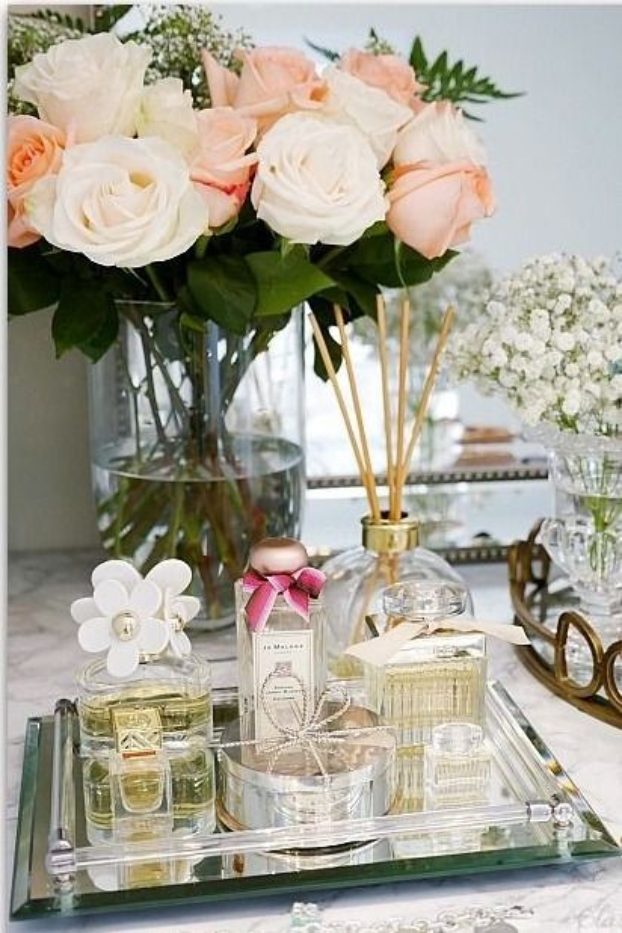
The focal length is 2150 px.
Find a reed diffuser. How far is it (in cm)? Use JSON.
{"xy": [387, 515], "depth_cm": 136.0}
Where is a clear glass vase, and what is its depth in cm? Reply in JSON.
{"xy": [198, 444], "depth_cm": 138.9}
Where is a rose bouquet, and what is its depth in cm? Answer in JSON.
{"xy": [221, 243], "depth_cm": 134.3}
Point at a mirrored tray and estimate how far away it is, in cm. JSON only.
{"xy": [296, 850], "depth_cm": 111.1}
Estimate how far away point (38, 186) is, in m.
1.244
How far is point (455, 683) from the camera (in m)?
1.195
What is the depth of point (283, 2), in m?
1.502
